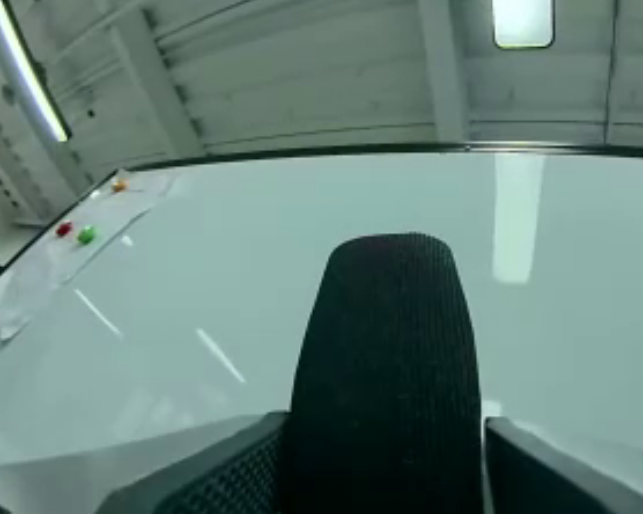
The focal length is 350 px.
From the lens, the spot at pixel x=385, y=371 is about 98 millimeters away.
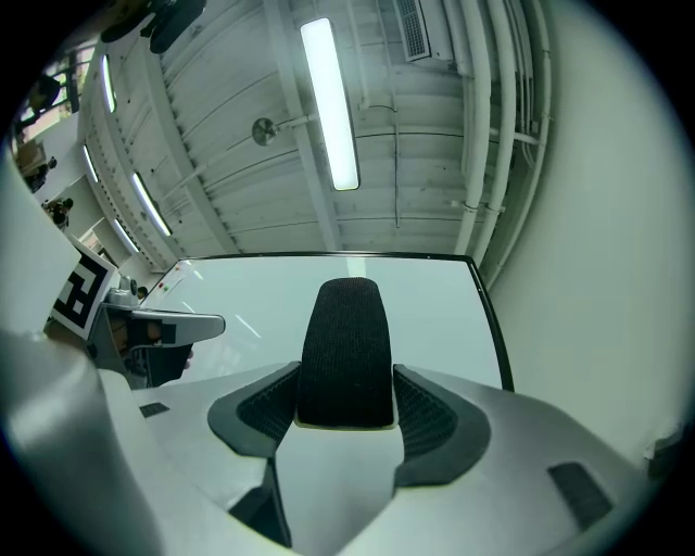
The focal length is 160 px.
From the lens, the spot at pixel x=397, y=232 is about 1552 millimeters away.
